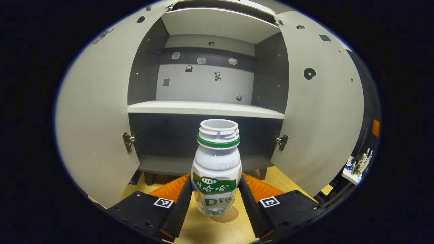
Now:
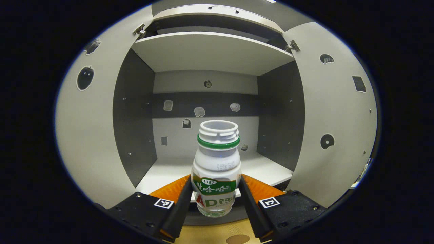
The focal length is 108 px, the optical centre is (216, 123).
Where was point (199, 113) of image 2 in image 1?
[201, 62]
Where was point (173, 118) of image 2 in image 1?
[178, 64]
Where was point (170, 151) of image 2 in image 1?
[169, 91]
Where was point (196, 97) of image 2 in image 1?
[200, 52]
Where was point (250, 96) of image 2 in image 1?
[247, 56]
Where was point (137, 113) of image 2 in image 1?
[152, 53]
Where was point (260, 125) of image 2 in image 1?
[255, 80]
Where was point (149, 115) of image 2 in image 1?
[157, 62]
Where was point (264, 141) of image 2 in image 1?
[258, 92]
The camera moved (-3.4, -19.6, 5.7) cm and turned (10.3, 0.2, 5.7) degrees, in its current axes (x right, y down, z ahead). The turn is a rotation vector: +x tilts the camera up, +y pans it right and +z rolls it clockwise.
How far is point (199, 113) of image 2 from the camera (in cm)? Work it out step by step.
Match in image 1: (201, 62)
Lens distortion: too large to triangulate
Depth ≈ 44.6 cm
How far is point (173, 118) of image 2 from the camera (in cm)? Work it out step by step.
Match in image 1: (178, 64)
Lens distortion: too large to triangulate
Depth ≈ 42.3 cm
